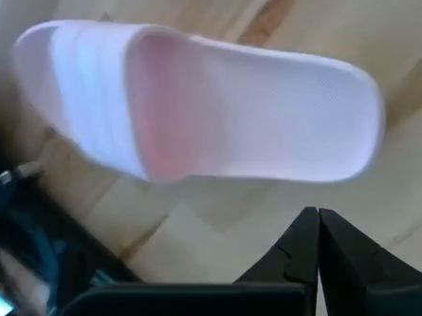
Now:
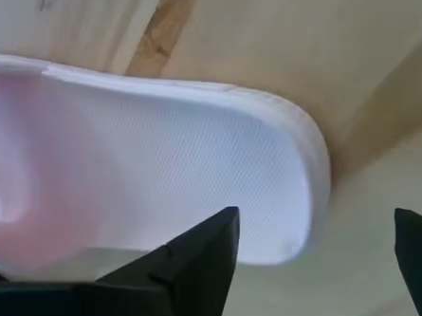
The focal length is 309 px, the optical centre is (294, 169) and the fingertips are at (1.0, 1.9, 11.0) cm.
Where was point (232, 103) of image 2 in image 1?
[330, 63]
